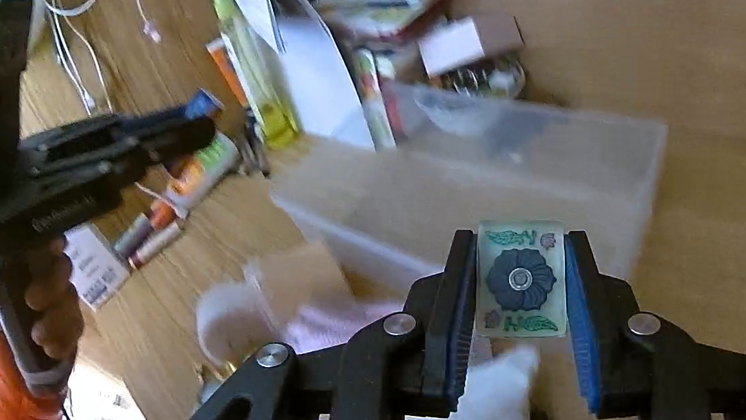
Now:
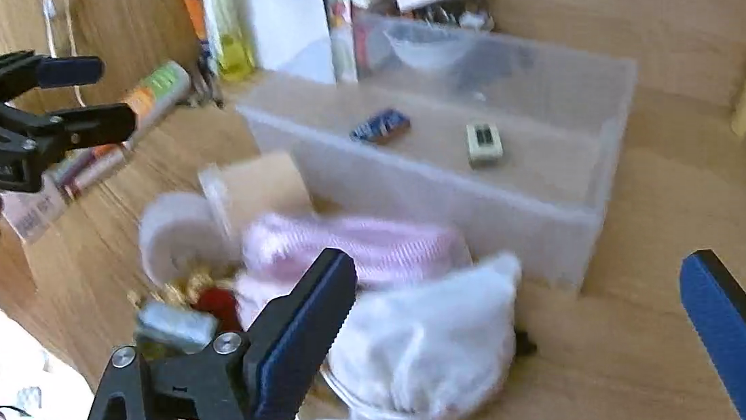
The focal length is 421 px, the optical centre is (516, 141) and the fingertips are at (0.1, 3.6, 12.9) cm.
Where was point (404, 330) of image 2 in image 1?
out of view
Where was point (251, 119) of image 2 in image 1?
[288, 211]
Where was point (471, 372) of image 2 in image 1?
out of view
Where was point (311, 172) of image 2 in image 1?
[346, 258]
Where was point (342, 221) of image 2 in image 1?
[377, 309]
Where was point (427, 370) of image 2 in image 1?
out of view
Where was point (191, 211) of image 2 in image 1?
[238, 301]
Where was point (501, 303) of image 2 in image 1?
[514, 396]
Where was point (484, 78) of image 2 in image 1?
[518, 139]
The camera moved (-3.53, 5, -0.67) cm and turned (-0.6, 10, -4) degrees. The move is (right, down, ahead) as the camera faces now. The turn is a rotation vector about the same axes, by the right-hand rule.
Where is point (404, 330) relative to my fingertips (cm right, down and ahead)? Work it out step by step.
Same point in image 1: out of view, so can't triangulate
Depth by eye ≈ 16.3 cm
Right of the camera ≈ -4.8 cm
Down from the camera ≈ 8.1 cm
From the fingertips = (right, down, depth) - fingertips = (-4.8, 8.1, 16.3) - (0.1, 3.6, 12.9) = (-4.9, 4.5, 3.4) cm
If I closed now, would that point be between the fingertips? no
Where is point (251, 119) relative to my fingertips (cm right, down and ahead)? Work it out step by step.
Same point in image 1: (288, 211)
Lens distortion: too large to triangulate
Depth by eye ≈ 24.7 cm
Right of the camera ≈ -18.2 cm
Down from the camera ≈ -1.5 cm
From the fingertips = (right, down, depth) - fingertips = (-18.2, -1.5, 24.7) - (0.1, 3.6, 12.9) = (-18.3, -5.1, 11.8) cm
If I closed now, would that point be between the fingertips? no
